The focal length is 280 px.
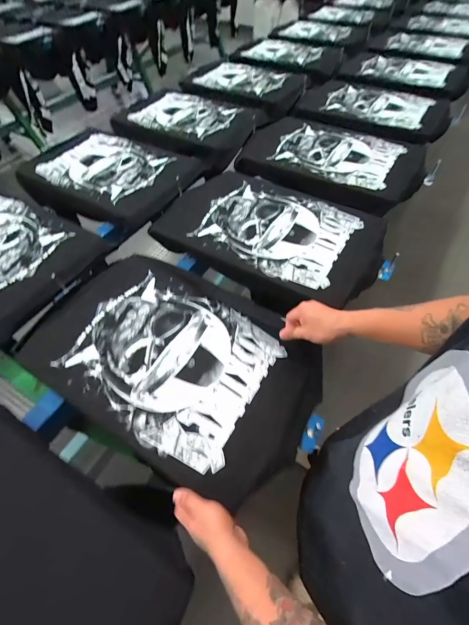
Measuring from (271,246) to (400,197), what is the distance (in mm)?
550

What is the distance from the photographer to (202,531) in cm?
40.8

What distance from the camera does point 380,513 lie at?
0.254 metres

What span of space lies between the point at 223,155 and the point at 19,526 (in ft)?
4.670

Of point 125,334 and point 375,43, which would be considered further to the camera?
point 375,43

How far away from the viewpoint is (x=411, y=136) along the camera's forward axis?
1.227 m

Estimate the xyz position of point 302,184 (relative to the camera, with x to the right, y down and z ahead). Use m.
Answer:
(0.258, -0.478, 1.079)

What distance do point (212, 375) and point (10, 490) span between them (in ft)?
1.335

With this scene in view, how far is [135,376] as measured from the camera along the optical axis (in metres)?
0.636

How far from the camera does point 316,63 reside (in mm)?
1926

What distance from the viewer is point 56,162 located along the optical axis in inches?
46.95

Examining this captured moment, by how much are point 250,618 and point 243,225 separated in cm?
86.9

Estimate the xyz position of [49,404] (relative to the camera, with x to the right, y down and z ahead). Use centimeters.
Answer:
(-42.1, 21.3, 66.5)

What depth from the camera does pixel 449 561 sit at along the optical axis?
6.41 inches

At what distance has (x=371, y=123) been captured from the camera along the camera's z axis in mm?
1294

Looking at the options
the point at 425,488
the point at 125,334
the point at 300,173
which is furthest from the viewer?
the point at 300,173

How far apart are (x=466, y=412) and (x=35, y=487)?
67.8 cm

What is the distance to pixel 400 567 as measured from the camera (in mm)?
203

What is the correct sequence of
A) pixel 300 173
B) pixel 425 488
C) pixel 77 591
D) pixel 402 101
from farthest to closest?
pixel 402 101, pixel 300 173, pixel 77 591, pixel 425 488

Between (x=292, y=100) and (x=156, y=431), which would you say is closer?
(x=156, y=431)

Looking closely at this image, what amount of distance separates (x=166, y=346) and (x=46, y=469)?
325mm

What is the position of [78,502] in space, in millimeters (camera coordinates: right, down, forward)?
(-291, 357, 531)

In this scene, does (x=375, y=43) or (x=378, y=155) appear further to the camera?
(x=375, y=43)
